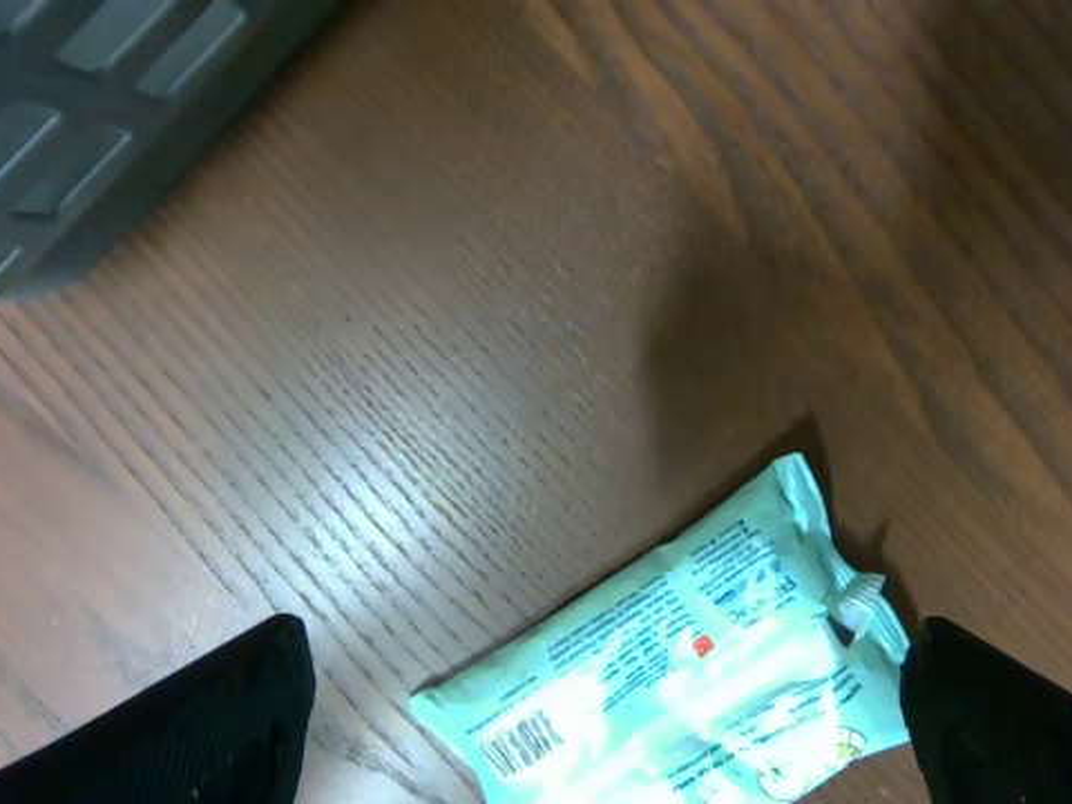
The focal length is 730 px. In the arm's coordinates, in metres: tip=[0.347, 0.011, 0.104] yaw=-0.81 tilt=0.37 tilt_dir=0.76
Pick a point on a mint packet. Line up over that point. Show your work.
Mint packet: at (662, 668)
Spot straight below the gripper: (599, 486)
Gap right in the image ≈ 0.017 m
Gap up in the image ≈ -0.046 m
Image right, in the arm's axes = (cos(yaw), sin(yaw)) = (cos(-0.81), sin(-0.81)) = (0.689, -0.724)
Image up, in the arm's axes = (-sin(yaw), cos(yaw)) = (0.724, 0.689)
Move = gap right × image right + gap up × image up = 0.017 × (0.689, -0.724) + (-0.046) × (0.724, 0.689) = (-0.022, -0.044) m
Target = tip + move = (0.347, 0.011) + (-0.022, -0.044) = (0.325, -0.033) m
Length of the move = √((-0.022)² + (-0.044)²) = 0.049 m
Lined up before moving (within 0.02 m)? 0.049 ≥ 0.02, so no
